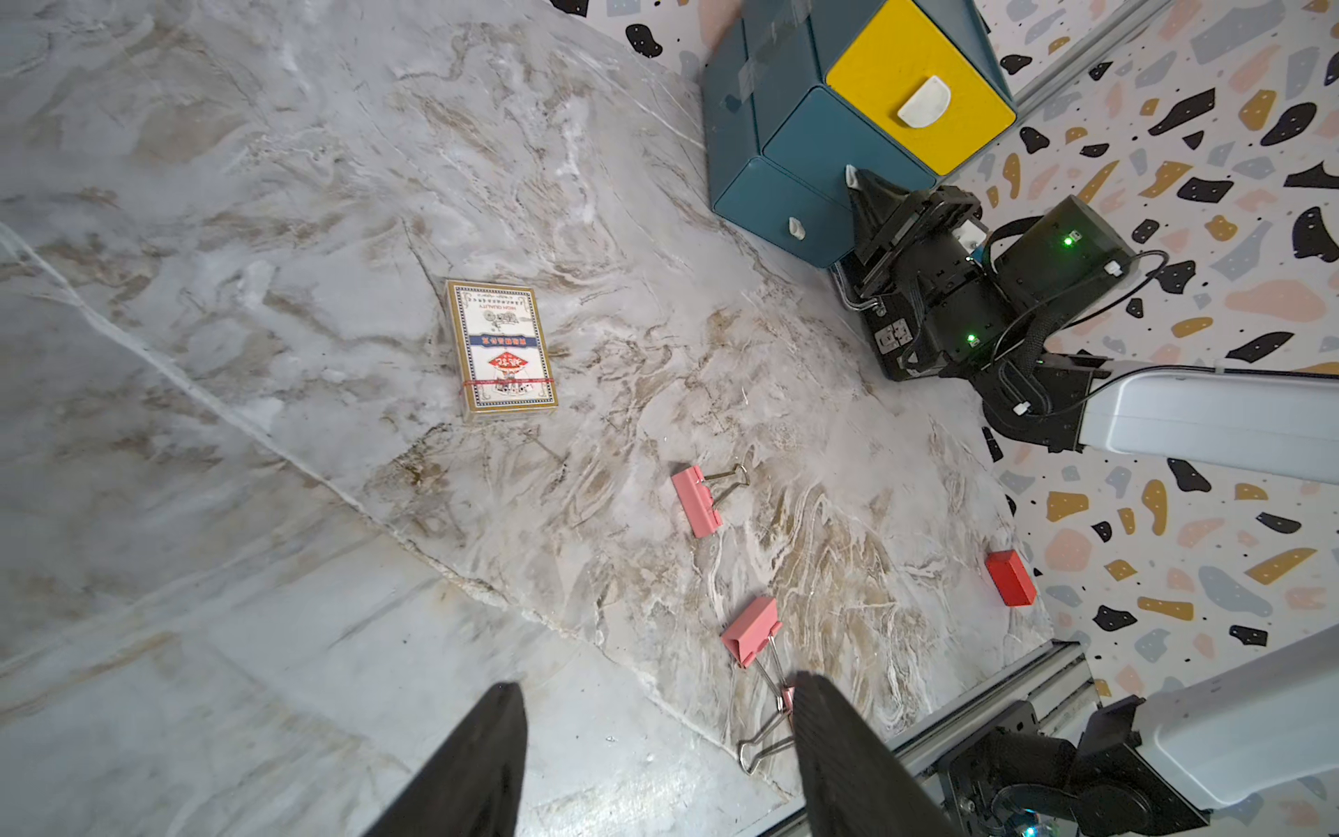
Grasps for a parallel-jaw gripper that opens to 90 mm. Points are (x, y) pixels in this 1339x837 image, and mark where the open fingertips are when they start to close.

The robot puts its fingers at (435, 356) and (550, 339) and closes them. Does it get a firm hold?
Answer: Yes

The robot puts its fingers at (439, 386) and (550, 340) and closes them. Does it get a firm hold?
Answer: Yes

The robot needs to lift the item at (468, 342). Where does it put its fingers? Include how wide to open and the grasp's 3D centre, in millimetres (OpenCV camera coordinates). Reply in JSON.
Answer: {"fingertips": [[435, 356], [554, 355]], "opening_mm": 80, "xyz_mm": [-111, -51, 322]}

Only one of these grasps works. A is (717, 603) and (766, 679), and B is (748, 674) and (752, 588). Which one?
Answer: A

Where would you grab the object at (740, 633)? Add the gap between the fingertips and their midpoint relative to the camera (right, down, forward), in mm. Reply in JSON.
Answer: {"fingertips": [[734, 603], [766, 658]], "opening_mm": 48, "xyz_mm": [69, 142, 366]}

